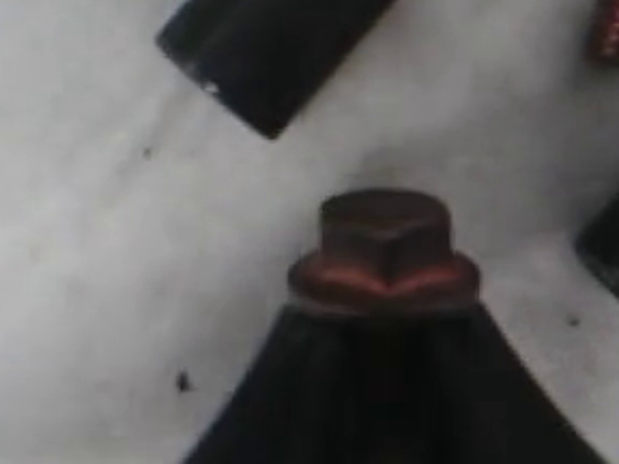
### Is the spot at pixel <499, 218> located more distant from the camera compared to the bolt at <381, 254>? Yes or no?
Yes.

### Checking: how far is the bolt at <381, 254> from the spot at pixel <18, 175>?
4.4 cm.

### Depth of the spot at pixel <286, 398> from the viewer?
9.5 cm.

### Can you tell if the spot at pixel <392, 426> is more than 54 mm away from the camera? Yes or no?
Yes.

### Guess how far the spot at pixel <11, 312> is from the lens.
12.9 cm.

